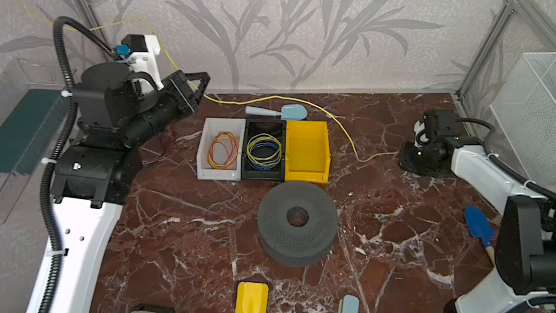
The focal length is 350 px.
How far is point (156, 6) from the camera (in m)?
1.03
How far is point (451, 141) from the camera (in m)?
0.68
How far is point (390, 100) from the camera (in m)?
1.22
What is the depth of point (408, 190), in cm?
100.0
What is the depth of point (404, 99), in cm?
122.7
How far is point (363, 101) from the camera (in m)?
1.22
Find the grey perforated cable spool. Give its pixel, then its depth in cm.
(319, 233), 84.7 cm
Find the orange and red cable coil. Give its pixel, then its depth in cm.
(222, 153), 101.3 cm
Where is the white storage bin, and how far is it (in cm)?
(221, 150), 103.9 cm
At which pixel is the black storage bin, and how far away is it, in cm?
(272, 126), 108.1 cm
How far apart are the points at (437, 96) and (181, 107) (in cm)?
98.9
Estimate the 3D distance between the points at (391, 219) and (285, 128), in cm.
38.3
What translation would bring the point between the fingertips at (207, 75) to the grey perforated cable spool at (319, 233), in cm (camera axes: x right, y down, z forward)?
22.1, 34.7, 22.6
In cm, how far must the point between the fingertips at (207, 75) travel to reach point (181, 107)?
10.3
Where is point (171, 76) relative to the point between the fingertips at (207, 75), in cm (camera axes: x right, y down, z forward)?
-3.2, 1.4, -10.2
